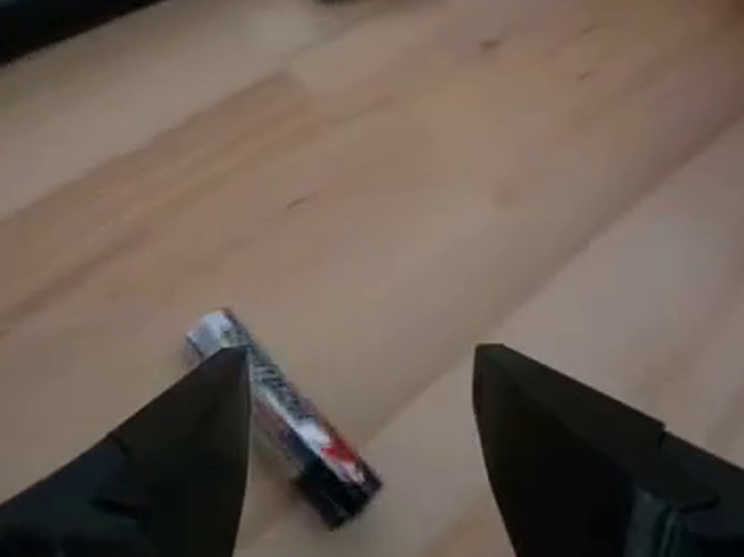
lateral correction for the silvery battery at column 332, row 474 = Left by 0.2 cm.
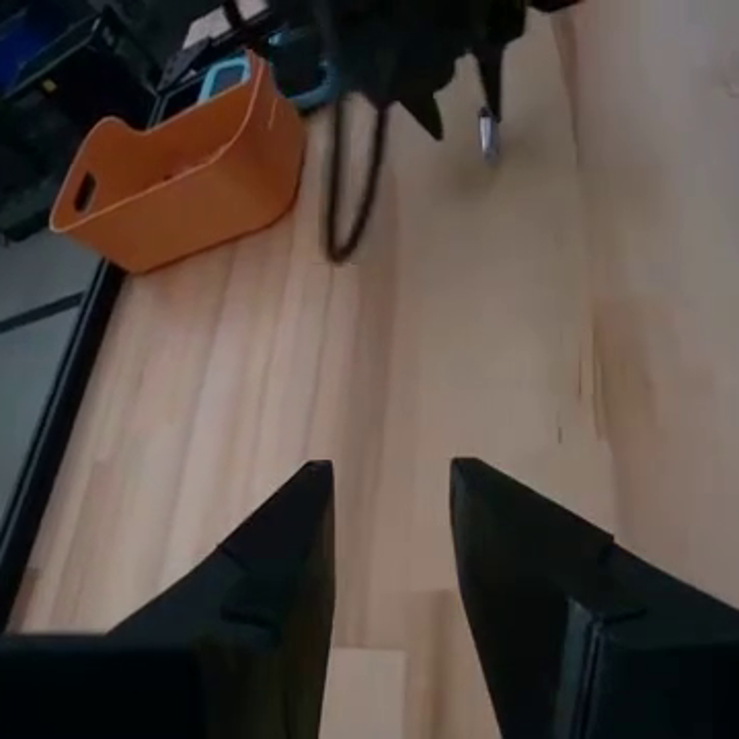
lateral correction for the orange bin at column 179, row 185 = Left by 11.3 cm.
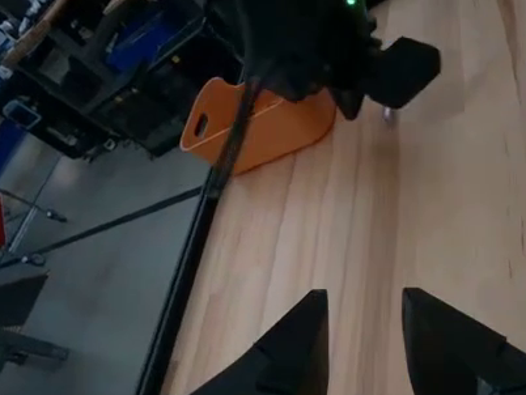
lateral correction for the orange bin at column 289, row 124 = Left by 4.8 cm.
